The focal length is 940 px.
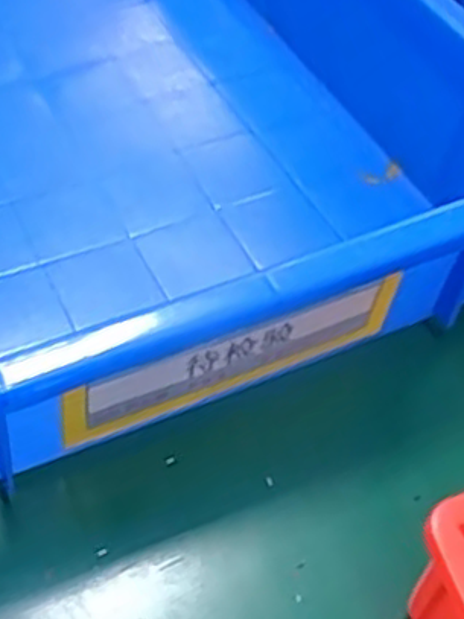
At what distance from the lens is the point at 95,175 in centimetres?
41.4

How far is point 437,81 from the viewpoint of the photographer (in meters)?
0.393

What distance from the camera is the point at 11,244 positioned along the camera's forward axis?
38.4 cm

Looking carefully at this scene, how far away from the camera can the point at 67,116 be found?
43.6 cm

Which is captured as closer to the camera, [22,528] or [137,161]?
[22,528]

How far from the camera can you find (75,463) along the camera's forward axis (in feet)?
1.071

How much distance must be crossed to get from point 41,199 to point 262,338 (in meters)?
0.132

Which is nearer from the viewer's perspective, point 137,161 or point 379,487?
point 379,487

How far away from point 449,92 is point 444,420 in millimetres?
130

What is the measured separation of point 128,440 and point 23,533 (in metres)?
0.049

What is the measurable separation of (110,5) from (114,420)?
0.839 ft

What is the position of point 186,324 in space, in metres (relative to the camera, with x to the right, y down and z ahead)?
(-0.014, 0.005, 0.280)

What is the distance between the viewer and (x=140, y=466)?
331mm

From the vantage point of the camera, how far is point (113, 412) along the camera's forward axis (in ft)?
1.040

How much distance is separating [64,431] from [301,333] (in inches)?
3.53

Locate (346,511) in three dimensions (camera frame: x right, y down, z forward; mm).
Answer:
(39, 70, 329)

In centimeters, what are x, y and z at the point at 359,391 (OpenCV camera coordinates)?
(4.7, 3.1, 35.7)

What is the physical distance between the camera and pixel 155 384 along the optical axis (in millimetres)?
314

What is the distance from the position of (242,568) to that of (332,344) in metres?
0.090

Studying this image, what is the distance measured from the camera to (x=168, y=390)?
0.321m
